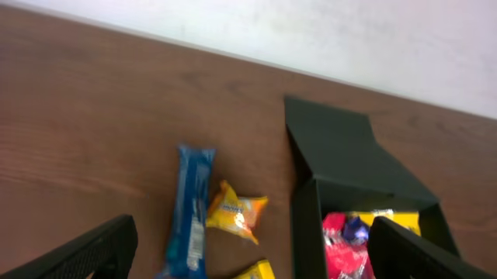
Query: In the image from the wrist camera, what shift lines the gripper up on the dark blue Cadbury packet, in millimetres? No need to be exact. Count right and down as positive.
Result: -68, 156
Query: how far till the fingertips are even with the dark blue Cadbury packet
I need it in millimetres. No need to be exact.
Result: 108
